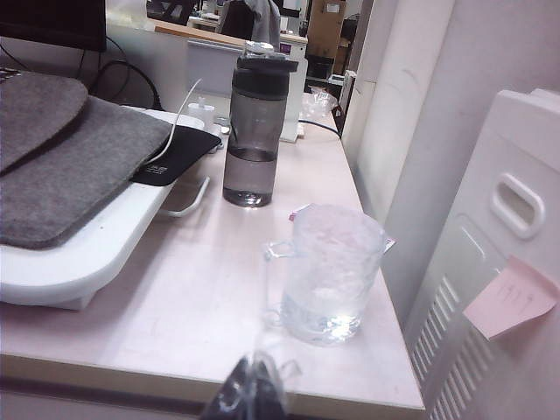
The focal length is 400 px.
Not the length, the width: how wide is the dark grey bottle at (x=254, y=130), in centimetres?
6.5 centimetres

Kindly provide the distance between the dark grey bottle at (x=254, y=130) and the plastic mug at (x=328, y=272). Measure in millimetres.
234 millimetres

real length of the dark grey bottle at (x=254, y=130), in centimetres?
19.6 centimetres

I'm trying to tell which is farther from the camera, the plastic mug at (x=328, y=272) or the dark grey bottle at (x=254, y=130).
the dark grey bottle

